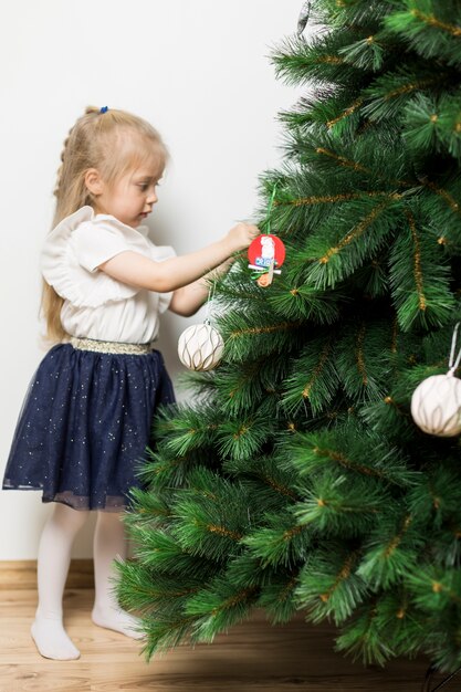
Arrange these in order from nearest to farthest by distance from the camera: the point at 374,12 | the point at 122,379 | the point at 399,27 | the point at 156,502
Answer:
the point at 399,27, the point at 374,12, the point at 156,502, the point at 122,379

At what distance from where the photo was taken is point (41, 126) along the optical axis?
5.48ft

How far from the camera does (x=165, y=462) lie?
4.36 ft

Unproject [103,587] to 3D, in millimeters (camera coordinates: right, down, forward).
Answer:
(-240, 456, 1625)

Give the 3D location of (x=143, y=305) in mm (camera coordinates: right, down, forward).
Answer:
(-162, -75, 1592)

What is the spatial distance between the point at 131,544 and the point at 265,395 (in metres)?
0.69

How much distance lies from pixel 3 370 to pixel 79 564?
430 millimetres

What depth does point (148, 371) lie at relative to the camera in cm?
157

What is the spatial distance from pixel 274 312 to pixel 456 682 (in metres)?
0.72

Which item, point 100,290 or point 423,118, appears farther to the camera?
point 100,290

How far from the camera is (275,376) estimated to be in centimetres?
119

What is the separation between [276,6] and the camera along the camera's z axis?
1688 mm

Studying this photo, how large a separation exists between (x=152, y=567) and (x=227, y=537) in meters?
0.14

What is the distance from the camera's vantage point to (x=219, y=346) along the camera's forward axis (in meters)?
1.14

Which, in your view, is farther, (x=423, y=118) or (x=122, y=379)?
(x=122, y=379)

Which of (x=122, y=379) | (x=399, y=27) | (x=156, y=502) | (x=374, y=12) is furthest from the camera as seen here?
(x=122, y=379)

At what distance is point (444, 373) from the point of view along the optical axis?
94cm

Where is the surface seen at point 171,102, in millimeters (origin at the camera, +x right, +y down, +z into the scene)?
(-115, -478, 1686)

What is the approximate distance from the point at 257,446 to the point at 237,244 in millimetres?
355

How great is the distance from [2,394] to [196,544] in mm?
760

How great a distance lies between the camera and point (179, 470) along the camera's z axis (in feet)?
4.33

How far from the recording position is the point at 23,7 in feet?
5.38

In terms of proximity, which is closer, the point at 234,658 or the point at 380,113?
the point at 380,113
